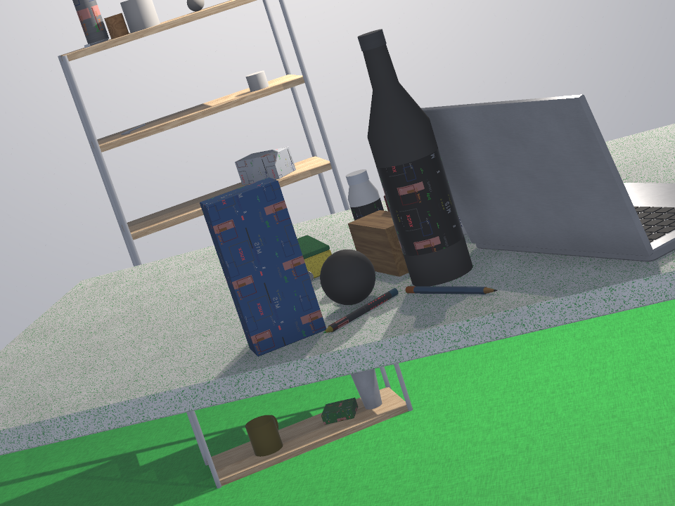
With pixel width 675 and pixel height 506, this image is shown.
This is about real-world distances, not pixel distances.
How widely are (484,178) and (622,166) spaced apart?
1.196 ft

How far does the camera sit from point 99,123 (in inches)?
186.44

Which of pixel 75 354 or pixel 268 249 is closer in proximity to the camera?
pixel 268 249

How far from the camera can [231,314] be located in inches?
64.40

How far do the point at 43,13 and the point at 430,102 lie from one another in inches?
60.79

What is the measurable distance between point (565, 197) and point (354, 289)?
273mm

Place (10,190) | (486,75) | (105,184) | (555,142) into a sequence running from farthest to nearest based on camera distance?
(486,75)
(10,190)
(105,184)
(555,142)

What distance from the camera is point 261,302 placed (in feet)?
4.646

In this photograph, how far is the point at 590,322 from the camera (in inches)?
137.47

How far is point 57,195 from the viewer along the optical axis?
4.737m

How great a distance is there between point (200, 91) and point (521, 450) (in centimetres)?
243.2

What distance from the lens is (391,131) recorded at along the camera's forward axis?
4.714ft

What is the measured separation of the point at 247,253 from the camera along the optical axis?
1.403 m

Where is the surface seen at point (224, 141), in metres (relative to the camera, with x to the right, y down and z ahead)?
(-0.437, -0.432, 4.869)

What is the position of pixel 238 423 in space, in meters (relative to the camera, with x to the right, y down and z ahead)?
(-0.281, 0.485, 3.579)

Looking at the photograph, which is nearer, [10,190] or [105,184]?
[105,184]

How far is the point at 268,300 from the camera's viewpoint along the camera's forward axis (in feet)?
4.652
